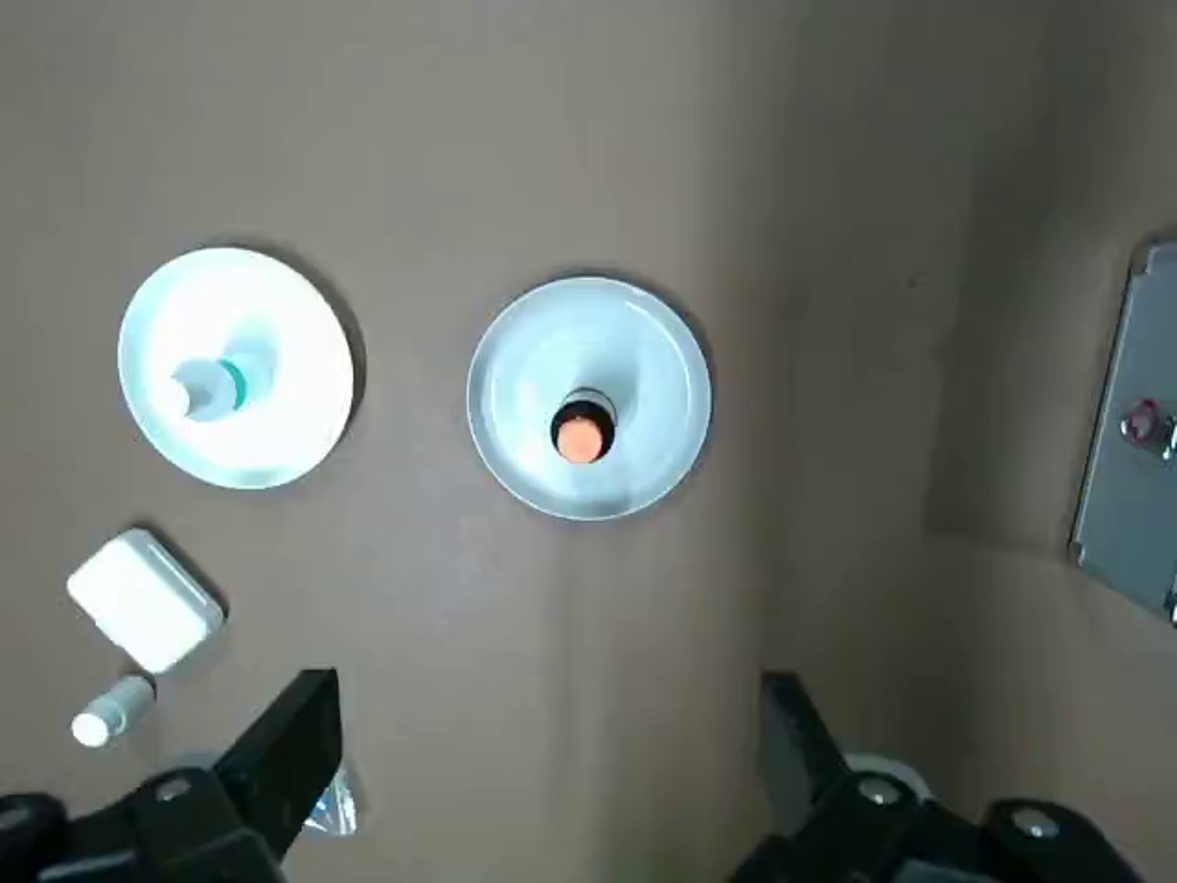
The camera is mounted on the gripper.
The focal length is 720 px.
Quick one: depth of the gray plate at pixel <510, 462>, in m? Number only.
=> 0.560
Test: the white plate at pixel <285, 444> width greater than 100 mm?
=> yep
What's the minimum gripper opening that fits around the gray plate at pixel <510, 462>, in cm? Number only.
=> 18.7
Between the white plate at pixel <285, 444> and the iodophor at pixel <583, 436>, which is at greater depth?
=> white plate
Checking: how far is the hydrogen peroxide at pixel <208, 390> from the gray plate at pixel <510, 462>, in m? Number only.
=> 0.222
